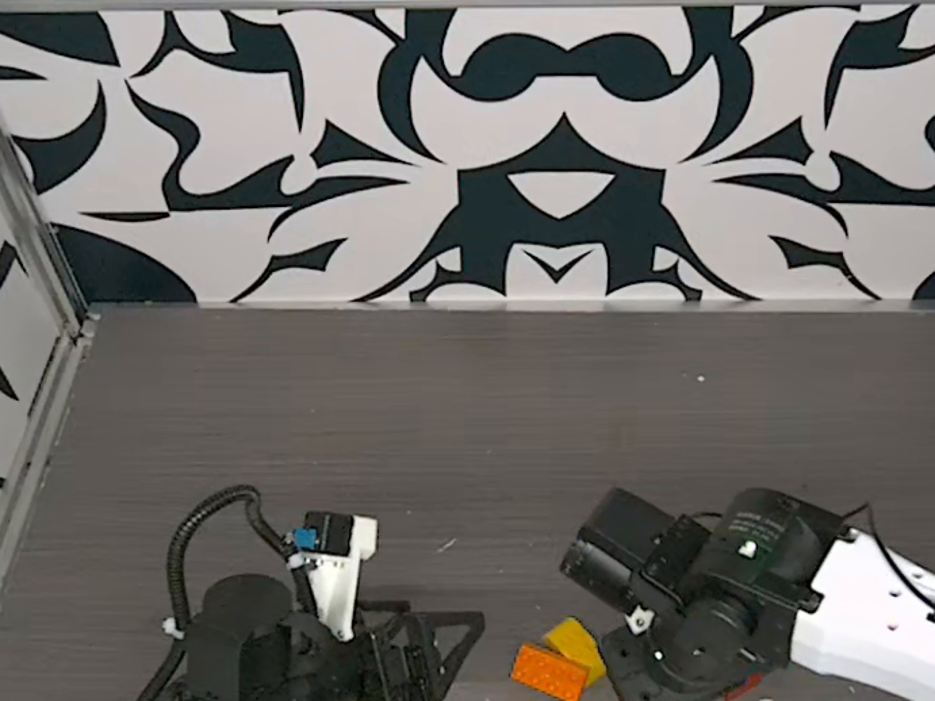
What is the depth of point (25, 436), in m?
1.176
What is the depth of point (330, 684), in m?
0.721
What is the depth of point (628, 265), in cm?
123.4
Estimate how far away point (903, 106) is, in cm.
106.4
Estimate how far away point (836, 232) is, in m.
1.199
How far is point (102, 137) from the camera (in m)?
1.088
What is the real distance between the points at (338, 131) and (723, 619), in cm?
76.0
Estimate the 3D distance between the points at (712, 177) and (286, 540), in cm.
65.1
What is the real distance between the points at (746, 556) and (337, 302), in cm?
82.9
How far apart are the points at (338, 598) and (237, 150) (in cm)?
57.9
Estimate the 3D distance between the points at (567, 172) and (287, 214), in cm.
32.2
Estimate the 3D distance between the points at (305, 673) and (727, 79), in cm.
71.5
